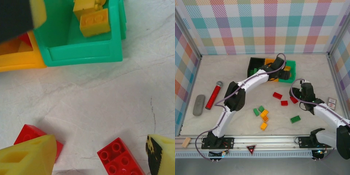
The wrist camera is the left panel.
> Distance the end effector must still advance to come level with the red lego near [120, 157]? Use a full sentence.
Looking down the gripper's axis, the fingertips are behind the red lego near [120, 157] by 3.7 cm.
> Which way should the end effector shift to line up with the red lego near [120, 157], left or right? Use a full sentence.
From the hand's current position, the red lego near [120, 157] is to the right.
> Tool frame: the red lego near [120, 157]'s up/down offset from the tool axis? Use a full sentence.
Aligning the fingers with the red lego near [120, 157], as seen in the wrist camera, takes a vertical move of 6.3 cm down.
